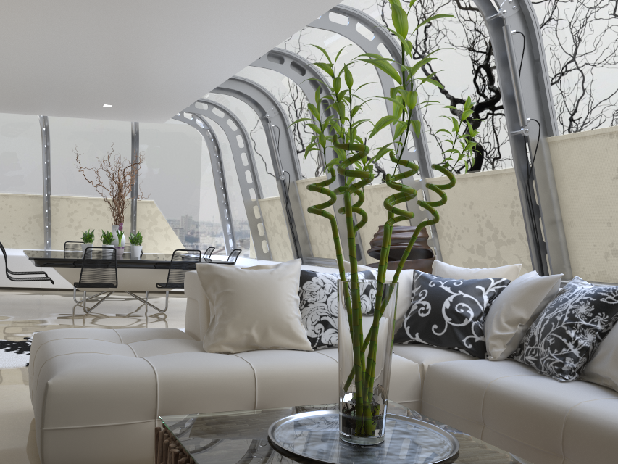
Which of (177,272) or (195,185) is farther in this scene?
(195,185)

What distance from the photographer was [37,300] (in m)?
9.71

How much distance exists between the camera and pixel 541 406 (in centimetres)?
264

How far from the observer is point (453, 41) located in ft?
18.6

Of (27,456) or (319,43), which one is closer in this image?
(27,456)

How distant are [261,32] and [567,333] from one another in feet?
12.9

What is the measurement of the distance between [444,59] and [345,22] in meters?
1.11

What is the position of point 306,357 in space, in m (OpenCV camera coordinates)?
(-0.01, 0.63, 3.23)

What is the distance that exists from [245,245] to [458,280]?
332 inches

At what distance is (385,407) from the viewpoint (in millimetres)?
2069

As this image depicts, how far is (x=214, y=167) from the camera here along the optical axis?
11805 millimetres

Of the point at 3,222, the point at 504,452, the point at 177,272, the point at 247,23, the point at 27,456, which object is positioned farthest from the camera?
the point at 3,222

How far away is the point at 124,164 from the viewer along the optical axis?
38.4ft

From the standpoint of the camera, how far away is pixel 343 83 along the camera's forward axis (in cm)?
740

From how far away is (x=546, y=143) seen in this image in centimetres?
499

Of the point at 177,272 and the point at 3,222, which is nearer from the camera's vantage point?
the point at 177,272

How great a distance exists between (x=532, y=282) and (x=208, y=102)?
7.77m

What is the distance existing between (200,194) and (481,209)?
7282mm

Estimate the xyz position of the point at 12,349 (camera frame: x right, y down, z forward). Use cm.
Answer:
(-261, 104, 555)

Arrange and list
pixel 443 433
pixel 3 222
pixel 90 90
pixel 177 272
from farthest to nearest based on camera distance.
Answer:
pixel 3 222 > pixel 90 90 > pixel 177 272 > pixel 443 433

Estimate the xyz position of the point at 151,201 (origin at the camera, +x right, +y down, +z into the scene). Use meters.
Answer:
(-2.95, -0.56, 11.90)

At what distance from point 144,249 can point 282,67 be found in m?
5.90

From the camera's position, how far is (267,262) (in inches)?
402
